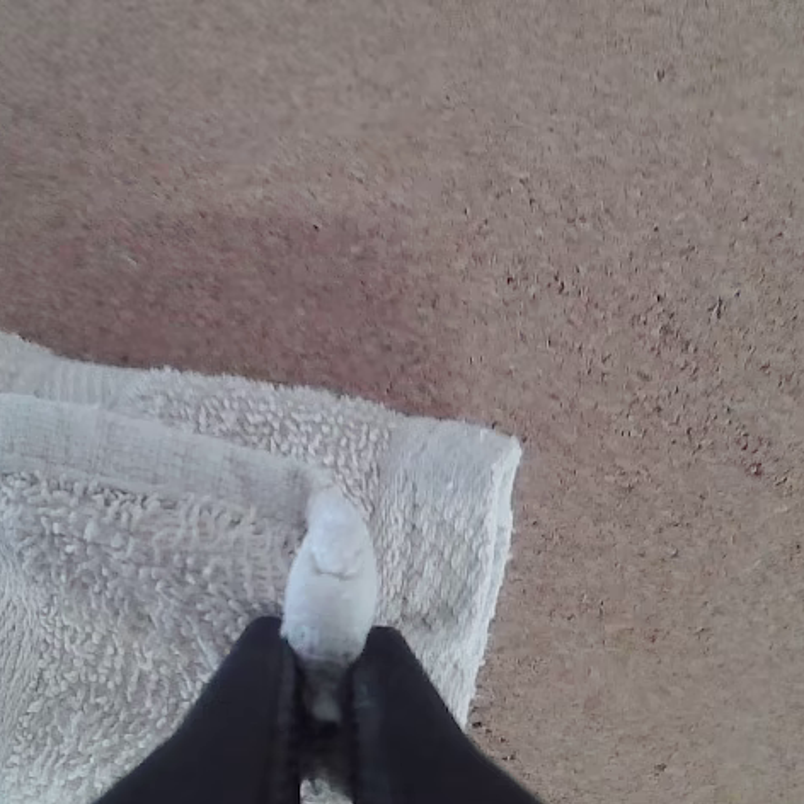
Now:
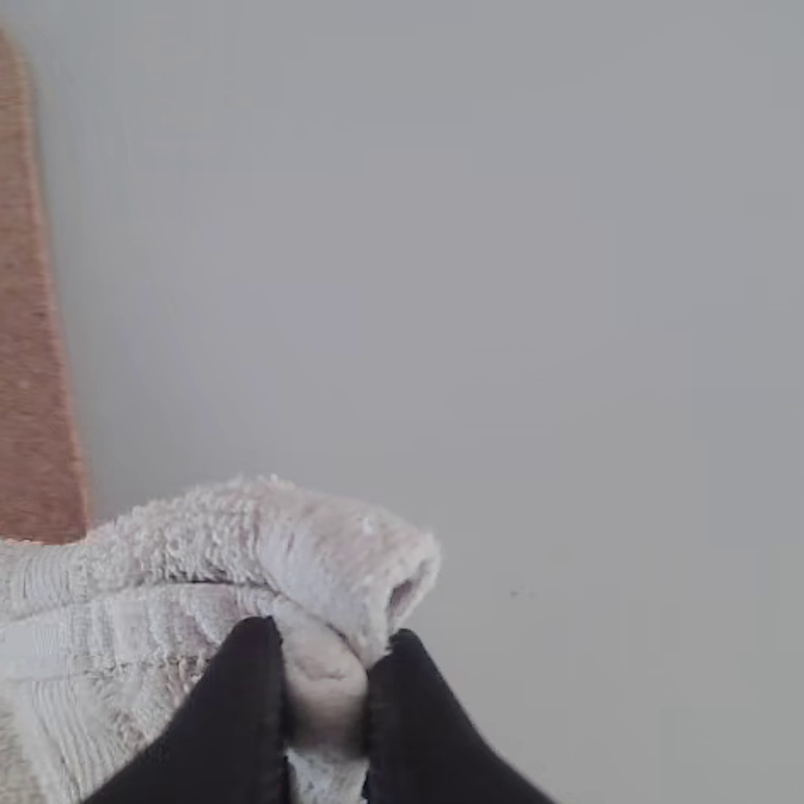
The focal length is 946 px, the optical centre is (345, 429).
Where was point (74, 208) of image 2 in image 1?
out of view
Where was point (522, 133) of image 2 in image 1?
out of view
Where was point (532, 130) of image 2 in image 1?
out of view
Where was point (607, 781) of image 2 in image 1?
out of view
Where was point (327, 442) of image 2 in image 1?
out of view
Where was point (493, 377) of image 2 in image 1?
out of view
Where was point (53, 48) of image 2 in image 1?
out of view
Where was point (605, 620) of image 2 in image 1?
out of view
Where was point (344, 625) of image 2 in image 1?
moved
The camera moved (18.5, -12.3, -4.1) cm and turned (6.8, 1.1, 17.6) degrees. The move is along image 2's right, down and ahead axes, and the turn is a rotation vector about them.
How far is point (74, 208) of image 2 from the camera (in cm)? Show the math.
Same point in image 1: out of view, so can't triangulate
Depth ≈ 19.8 cm
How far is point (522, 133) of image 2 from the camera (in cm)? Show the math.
Same point in image 1: out of view, so can't triangulate
Depth ≈ 18.4 cm
